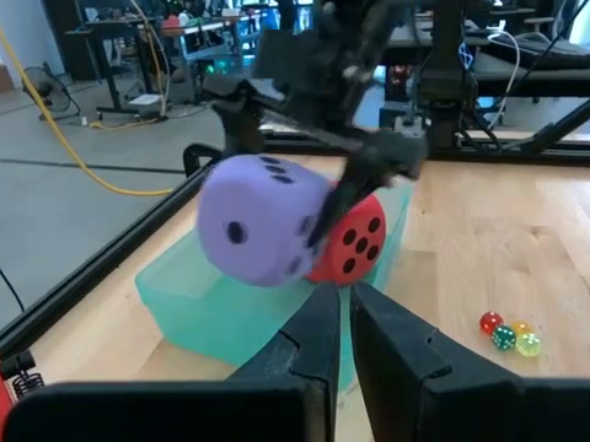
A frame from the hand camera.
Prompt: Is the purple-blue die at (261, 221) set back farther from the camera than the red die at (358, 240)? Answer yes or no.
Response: No

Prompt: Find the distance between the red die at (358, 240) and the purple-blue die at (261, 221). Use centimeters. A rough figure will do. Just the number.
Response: 12

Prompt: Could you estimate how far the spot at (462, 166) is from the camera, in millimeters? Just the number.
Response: 646

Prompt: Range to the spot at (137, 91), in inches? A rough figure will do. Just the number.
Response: 184

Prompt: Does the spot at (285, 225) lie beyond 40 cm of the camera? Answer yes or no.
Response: No

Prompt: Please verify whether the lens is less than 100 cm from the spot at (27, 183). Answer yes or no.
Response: No

